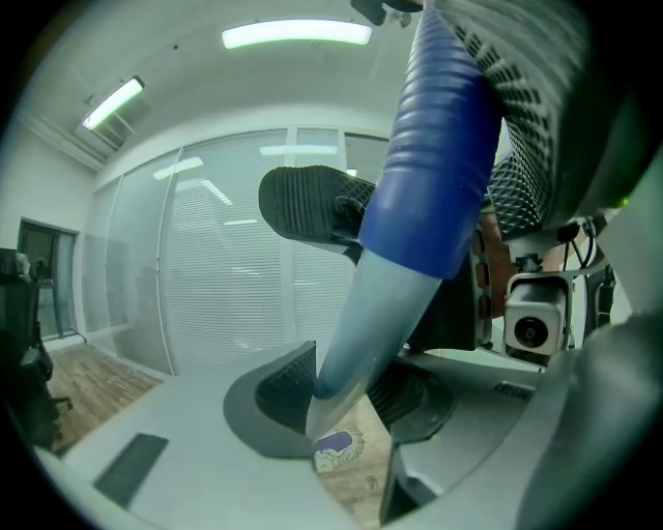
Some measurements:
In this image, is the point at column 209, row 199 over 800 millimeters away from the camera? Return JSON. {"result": true}
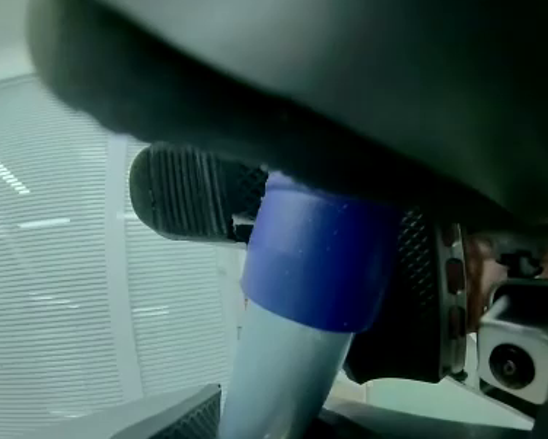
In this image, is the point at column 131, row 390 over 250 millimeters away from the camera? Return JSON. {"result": true}
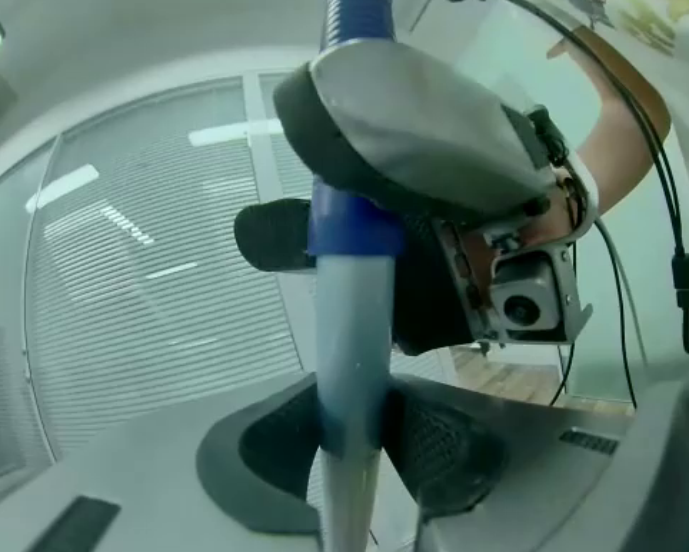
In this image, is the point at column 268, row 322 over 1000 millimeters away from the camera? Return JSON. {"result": false}
